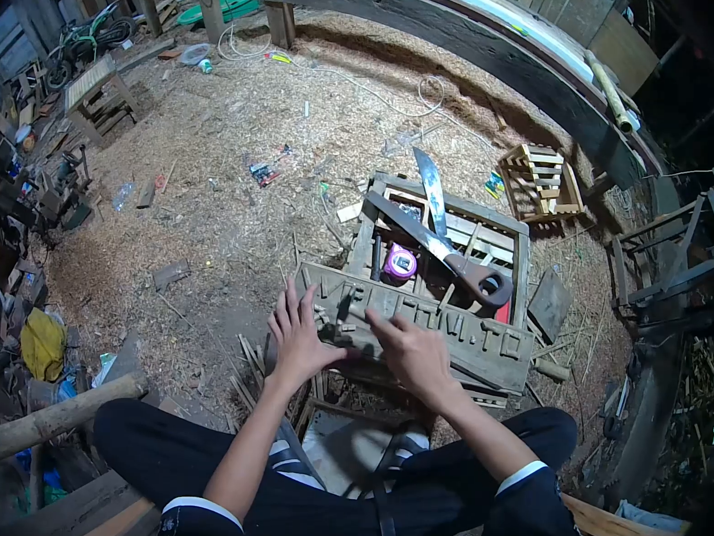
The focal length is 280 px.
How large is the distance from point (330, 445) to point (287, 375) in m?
0.332

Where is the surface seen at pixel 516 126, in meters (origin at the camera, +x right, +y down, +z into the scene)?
(0.802, -0.703, 1.098)

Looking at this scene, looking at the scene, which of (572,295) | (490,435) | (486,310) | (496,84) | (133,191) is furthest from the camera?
(496,84)

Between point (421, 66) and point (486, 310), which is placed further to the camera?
point (421, 66)

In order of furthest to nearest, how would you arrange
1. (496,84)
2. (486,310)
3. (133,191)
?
(496,84), (133,191), (486,310)

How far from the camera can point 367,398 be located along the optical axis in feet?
2.660

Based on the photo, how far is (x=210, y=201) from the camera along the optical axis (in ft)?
3.061

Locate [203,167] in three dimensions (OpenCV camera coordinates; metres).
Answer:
(-0.616, -0.417, 0.962)

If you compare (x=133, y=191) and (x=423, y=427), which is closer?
(x=423, y=427)

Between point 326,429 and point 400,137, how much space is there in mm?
1079

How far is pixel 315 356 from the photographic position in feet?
1.344

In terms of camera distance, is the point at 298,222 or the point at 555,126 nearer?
the point at 298,222

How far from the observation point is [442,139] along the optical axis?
109.8 cm

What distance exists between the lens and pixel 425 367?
34.0 centimetres

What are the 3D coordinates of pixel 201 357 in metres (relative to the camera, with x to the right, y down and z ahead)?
(-0.504, 0.291, 0.780)

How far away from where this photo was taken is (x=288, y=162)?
98.7 cm

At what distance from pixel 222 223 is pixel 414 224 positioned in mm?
709

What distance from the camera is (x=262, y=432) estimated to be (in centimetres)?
31.8

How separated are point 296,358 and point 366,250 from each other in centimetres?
24.0

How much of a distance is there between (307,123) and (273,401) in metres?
1.062

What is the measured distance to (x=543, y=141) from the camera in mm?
1091

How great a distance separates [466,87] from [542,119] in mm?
459

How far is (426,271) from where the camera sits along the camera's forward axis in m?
0.550
